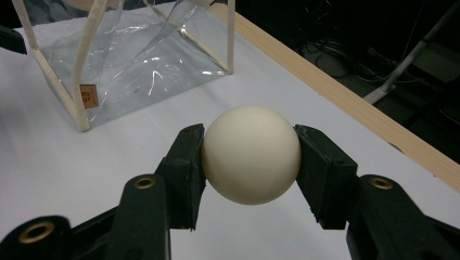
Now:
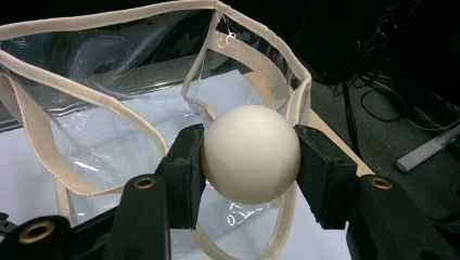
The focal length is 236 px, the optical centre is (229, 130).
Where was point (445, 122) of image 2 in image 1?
[385, 74]
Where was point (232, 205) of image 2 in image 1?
[195, 73]
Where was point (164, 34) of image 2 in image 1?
out of view
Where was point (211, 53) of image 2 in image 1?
out of view
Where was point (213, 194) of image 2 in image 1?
[178, 68]
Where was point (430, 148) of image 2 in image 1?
[376, 95]
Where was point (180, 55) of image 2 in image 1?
out of view
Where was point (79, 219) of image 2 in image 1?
[68, 83]
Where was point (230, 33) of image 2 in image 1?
out of view
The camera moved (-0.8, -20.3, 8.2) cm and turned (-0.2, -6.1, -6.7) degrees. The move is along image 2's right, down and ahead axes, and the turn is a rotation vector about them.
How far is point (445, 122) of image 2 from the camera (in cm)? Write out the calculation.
Match in image 1: (385, 74)
Lens distortion: small
Without the rotation = (385, 74) rotated by (0.2, 6.1, 6.7) degrees = (430, 90)
Parallax in y = 90 − 122 = -32 px
Pixels from centre = 90 − 130 = -40 px
Depth = (focal length × move down − pixels from centre × move ahead) / parallax = (236 × (-20.3) − (-40) × 8.2) / (-32) = (-4790.8 − (-328)) / (-32) = -4462.8 / (-32) = 139.5 cm
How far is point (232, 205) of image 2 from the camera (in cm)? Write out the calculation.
Match in image 1: (195, 73)
Lens distortion: small
Without the rotation = (195, 73) rotated by (0.2, 6.1, 6.7) degrees = (227, 71)
Parallax in y = 71 − 205 = -134 px
Pixels from centre = 71 − 130 = -59 px
Depth = (focal length × move down − pixels from centre × move ahead) / parallax = (236 × (-20.3) − (-59) × 8.2) / (-134) = (-4790.8 − (-483.8)) / (-134) = -4307 / (-134) = 32.1 cm
